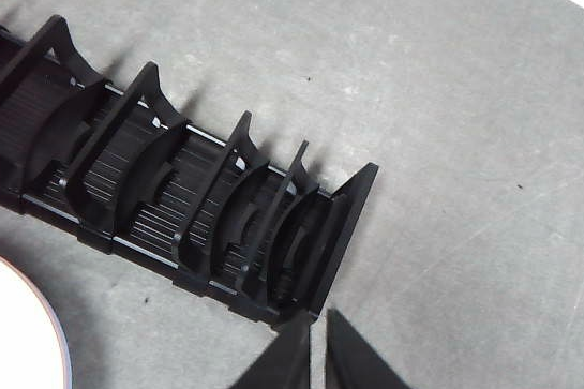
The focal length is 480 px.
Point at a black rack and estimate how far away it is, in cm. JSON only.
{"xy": [212, 239], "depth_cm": 33.4}
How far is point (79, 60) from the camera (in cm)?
33.1
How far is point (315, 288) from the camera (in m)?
0.294
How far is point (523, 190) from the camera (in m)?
0.464
